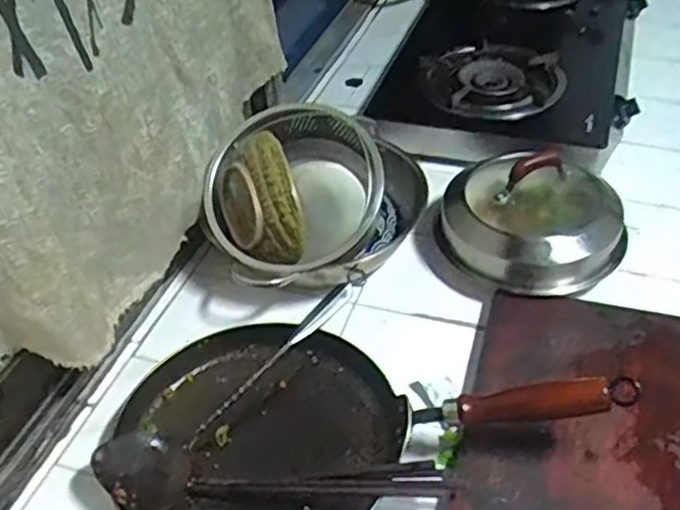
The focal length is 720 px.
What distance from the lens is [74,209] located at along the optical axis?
71.5cm

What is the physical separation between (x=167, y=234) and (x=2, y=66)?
0.279 metres

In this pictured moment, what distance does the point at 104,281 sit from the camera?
0.780m

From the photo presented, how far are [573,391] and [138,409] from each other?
450 mm

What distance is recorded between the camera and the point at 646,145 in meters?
1.098

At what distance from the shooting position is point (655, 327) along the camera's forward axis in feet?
2.521

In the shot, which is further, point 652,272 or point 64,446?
point 652,272

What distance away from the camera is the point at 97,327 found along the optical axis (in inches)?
28.63

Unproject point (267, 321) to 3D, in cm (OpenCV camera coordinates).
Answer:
(-8.6, 7.9, 85.9)

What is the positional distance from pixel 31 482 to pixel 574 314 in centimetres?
59.9

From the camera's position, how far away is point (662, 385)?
28.72 inches

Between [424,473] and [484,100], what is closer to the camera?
[424,473]

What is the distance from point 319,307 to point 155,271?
197 mm

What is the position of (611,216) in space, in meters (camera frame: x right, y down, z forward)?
(0.347, -0.049, 0.899)

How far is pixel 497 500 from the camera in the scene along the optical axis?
2.107 ft

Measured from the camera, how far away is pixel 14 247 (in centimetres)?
60.8

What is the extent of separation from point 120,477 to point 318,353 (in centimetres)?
24.0

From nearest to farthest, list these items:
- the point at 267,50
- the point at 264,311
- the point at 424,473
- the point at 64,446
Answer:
1. the point at 424,473
2. the point at 64,446
3. the point at 264,311
4. the point at 267,50

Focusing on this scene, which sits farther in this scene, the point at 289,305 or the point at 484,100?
the point at 484,100

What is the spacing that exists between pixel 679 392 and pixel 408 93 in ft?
2.160

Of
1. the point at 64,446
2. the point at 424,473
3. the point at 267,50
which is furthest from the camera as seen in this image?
the point at 267,50

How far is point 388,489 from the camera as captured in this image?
64.8 cm

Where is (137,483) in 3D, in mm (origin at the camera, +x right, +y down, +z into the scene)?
(-193, 218, 687)
